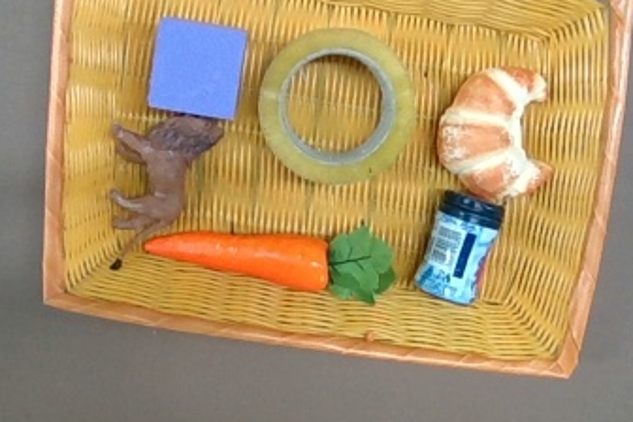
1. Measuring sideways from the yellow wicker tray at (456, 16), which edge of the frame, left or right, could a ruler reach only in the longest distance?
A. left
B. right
A.
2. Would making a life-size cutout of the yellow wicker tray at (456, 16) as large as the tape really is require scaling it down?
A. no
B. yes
B.
